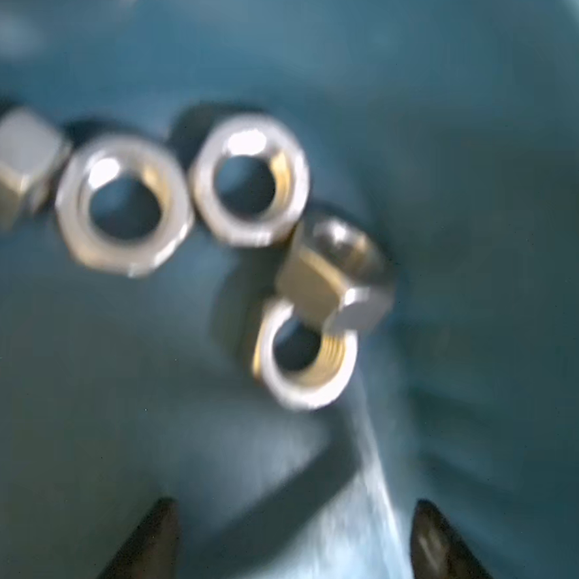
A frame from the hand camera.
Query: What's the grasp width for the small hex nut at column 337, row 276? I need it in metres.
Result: 0.024 m
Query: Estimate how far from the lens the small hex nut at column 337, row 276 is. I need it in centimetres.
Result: 8.6 cm
